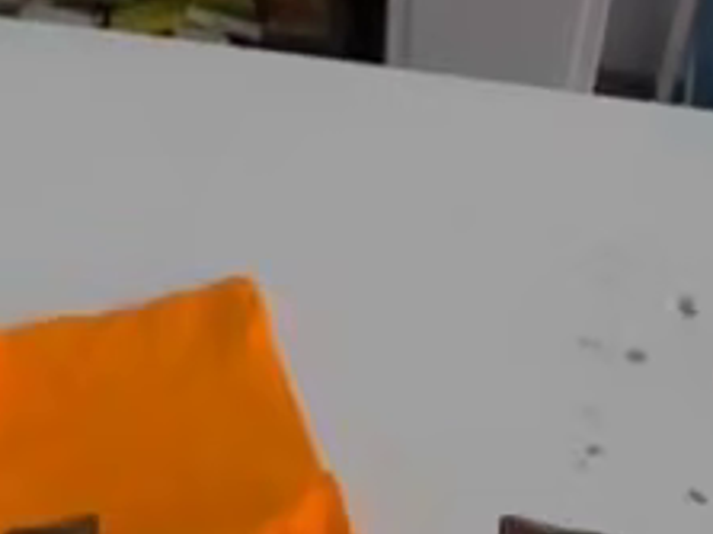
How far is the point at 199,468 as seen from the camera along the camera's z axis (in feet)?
1.020

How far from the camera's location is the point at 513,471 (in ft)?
1.036

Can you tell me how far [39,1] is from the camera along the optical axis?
1.824 m

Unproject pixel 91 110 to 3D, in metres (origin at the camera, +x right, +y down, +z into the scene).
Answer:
(-0.117, -0.069, 0.453)

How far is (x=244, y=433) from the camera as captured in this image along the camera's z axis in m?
0.322

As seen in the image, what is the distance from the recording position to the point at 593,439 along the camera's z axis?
32.6 cm

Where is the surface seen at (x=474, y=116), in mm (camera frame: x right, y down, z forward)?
(49, -63, 453)

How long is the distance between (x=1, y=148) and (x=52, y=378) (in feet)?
0.456

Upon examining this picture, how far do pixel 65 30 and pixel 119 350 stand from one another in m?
0.224

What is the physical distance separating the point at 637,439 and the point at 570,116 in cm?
17.2

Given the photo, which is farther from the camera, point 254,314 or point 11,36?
point 11,36

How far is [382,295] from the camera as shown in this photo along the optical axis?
0.371m

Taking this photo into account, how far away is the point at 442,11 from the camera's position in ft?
4.840

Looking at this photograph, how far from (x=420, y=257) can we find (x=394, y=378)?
0.198ft

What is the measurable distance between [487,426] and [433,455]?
0.020 metres

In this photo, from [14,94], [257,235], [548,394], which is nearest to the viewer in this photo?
[548,394]

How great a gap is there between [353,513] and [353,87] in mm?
222

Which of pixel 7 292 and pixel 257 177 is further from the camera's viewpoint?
pixel 257 177

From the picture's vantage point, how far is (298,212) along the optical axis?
0.404 metres

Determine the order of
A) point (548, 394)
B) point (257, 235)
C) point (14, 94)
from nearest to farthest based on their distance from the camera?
point (548, 394) → point (257, 235) → point (14, 94)

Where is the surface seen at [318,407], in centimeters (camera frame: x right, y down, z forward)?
(-1.3, 4.5, 33.3)

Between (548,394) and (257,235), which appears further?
(257,235)

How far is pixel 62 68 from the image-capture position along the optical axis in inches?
18.90
